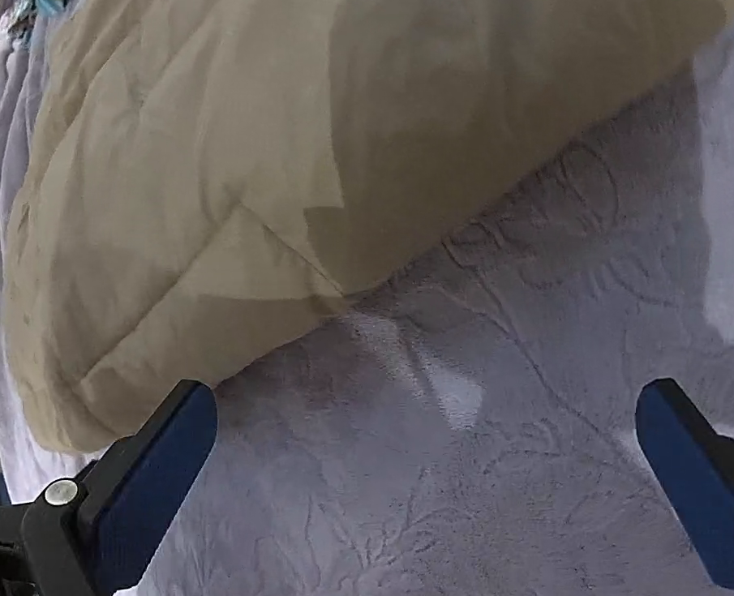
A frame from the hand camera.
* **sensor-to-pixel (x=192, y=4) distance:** 16.0 cm.
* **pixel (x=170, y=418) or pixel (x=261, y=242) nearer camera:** Pixel (x=170, y=418).
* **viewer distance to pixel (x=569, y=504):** 14.0 cm.
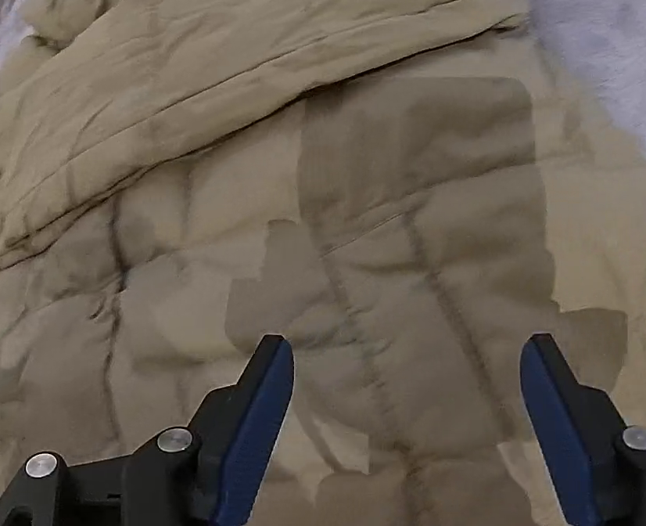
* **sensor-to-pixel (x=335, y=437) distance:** 16.6 cm.
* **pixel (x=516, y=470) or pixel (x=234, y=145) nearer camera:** Pixel (x=516, y=470).
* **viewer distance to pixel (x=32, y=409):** 25.0 cm.
